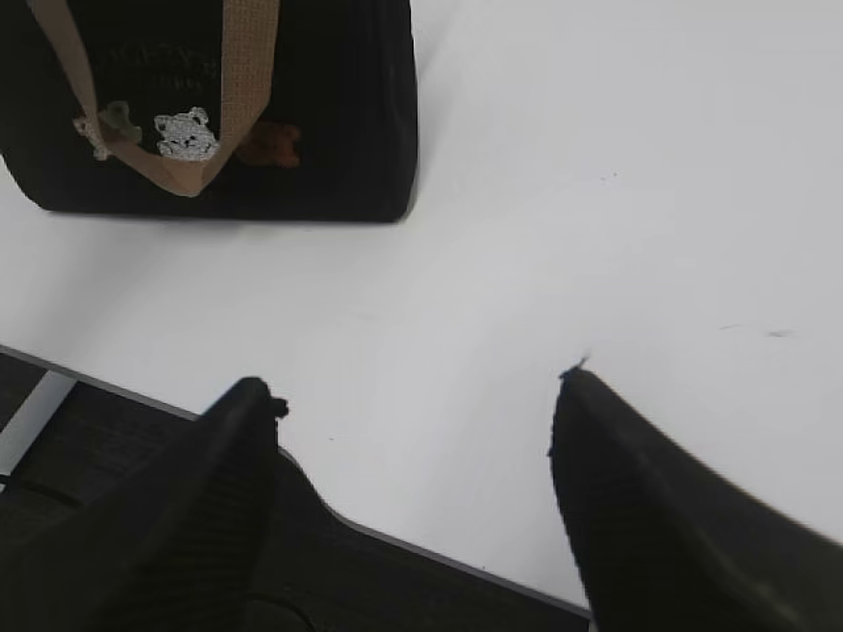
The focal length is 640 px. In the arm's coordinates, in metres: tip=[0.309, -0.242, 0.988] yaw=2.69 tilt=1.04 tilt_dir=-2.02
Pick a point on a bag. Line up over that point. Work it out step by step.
Bag: pixel (318, 119)
Where the gripper would land: (420, 618)
Gap right in the picture ~ -0.053 m
Gap up in the picture ~ 0.241 m
Picture right, in the arm's axes = (cos(yaw), sin(yaw)) = (cos(2.69), sin(2.69)) = (-0.900, 0.436)
Picture up, in the arm's axes = (-sin(yaw), cos(yaw)) = (-0.436, -0.900)
Move = gap right * picture right + gap up * picture up = -0.053 * (-0.900, 0.436) + 0.241 * (-0.436, -0.900) = (-0.057, -0.240) m
New position = tip + move = (0.309, -0.242) + (-0.057, -0.240) = (0.252, -0.482) m
Distance to move = sqrt((-0.057)**2 + (-0.240)**2) = 0.247 m
Already lined up (within 0.02 m)? 0.247 >= 0.02, so no
